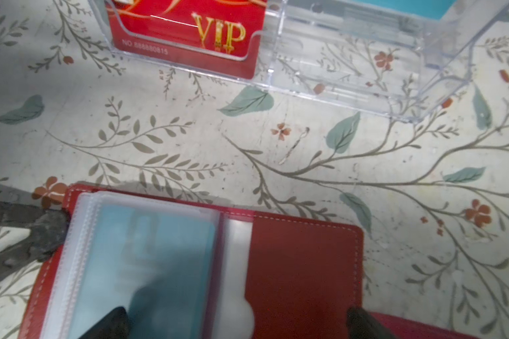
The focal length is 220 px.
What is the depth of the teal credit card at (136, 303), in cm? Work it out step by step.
Actual span ≈ 5.6 cm
Edge pixels: (78, 294), (204, 314)
Span in the image = √((204 - 78)² + (314 - 294)²) = 128 px
Depth = focal length × actual span / span in the image = 220 × 5.6 / 128 = 9.6 cm
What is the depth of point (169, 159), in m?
0.128
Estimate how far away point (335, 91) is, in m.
0.141
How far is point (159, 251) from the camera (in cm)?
10.4
